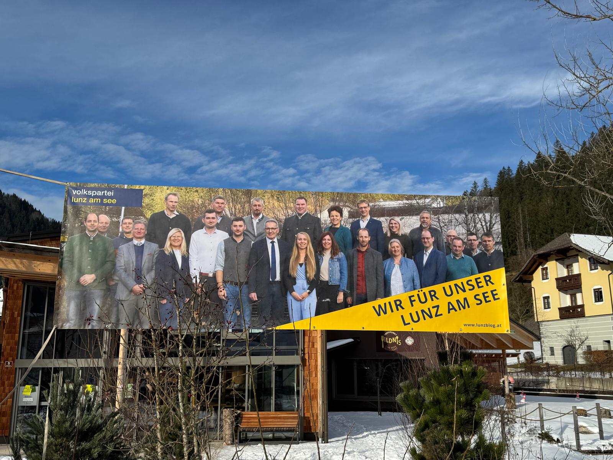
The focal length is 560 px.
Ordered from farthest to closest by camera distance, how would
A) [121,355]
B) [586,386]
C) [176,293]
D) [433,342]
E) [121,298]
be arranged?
[586,386] > [433,342] > [121,298] > [121,355] > [176,293]

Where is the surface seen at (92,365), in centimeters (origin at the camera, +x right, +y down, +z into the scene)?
(-319, 202, 834)

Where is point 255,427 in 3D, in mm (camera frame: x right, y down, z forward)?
(-1305, 5068, 14367)

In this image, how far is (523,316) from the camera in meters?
55.3

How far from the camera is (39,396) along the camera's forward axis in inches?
624

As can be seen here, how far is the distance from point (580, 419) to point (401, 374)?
21.5 ft

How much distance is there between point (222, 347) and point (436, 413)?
350 cm

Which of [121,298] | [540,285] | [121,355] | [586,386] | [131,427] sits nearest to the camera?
[131,427]

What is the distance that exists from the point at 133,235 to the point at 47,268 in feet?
8.19

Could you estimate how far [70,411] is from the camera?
698cm

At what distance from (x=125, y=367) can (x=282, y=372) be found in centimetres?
706

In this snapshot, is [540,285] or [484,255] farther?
[540,285]

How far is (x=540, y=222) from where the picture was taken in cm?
7031

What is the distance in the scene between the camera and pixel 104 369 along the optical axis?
9523mm

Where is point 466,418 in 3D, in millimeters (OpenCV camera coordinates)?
(2002, 2367, 7012)

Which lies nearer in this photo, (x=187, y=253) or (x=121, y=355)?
(x=121, y=355)

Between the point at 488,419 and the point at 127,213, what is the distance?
35.1 feet

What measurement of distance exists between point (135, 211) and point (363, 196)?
6512 millimetres

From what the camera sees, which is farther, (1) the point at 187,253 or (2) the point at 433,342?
(2) the point at 433,342

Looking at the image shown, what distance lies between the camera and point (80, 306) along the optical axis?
14.7m

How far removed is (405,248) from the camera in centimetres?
1631

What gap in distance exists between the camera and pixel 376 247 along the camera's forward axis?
16.2m

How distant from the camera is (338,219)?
16125 mm
